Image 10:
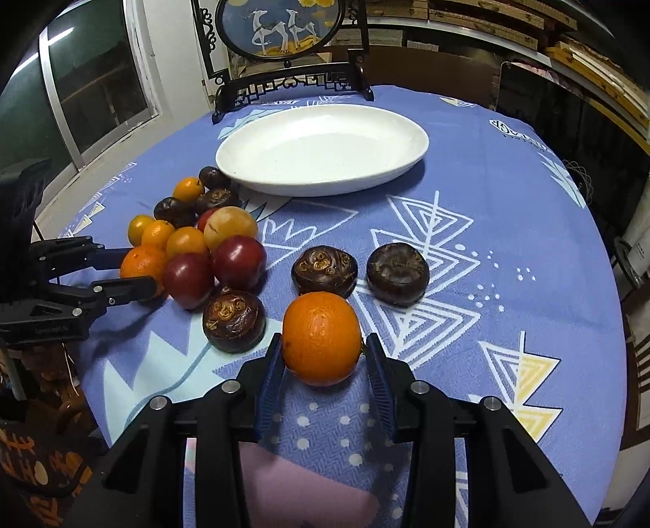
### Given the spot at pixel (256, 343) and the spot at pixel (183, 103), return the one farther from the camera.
the spot at pixel (183, 103)

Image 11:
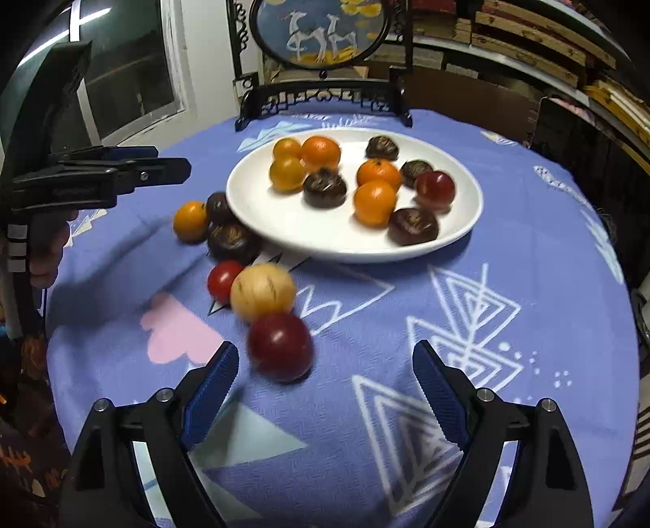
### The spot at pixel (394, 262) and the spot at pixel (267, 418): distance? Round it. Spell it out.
fourteen centimetres

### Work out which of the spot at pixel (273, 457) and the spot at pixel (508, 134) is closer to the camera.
the spot at pixel (273, 457)

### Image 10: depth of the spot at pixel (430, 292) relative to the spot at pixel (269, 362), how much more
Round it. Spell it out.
seven centimetres

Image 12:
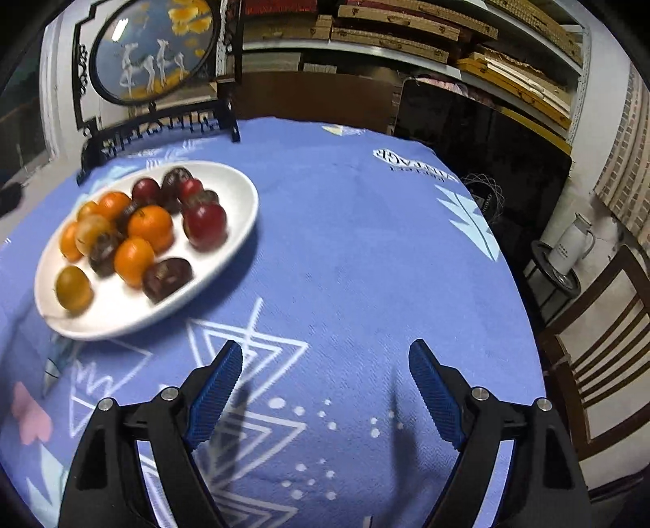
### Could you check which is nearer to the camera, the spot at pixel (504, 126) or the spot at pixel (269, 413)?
the spot at pixel (269, 413)

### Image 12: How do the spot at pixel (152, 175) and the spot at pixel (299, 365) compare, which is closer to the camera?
the spot at pixel (299, 365)

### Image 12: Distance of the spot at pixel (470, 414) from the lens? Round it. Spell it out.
six centimetres

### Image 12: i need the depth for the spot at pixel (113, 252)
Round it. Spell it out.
sixteen centimetres

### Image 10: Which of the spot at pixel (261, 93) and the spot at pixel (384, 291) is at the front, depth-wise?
the spot at pixel (384, 291)

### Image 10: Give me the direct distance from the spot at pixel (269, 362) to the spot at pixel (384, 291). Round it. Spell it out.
nine centimetres

